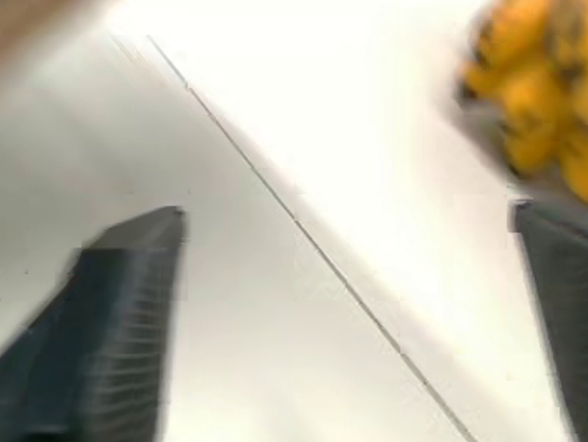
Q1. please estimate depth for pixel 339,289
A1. Approximately 11.8 inches

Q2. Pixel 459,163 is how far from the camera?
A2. Approximately 15.9 inches

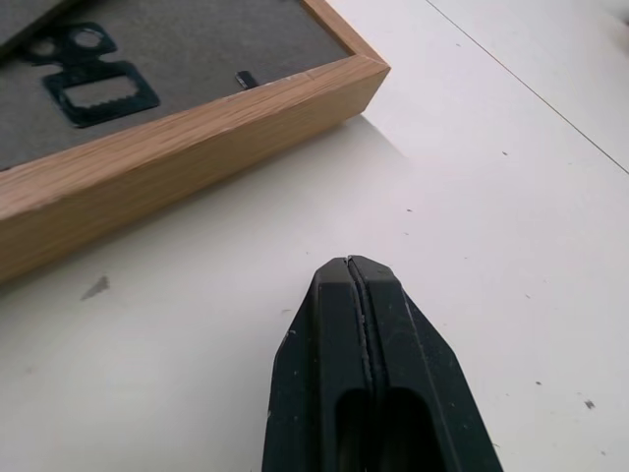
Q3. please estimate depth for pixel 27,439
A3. Approximately 2.9 inches

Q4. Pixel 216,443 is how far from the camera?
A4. Approximately 3.1 inches

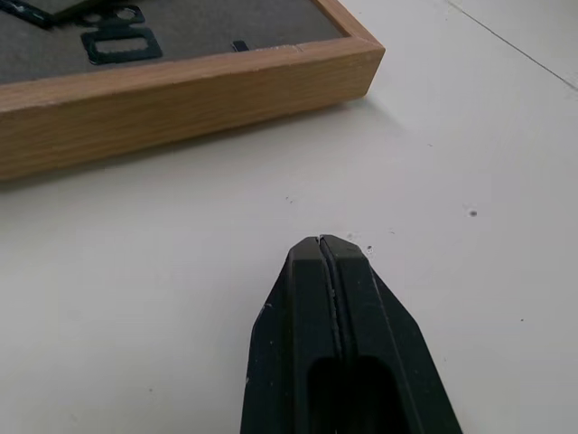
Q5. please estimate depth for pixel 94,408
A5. Approximately 3.2 inches

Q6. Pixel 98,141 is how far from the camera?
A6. Approximately 4.4 inches

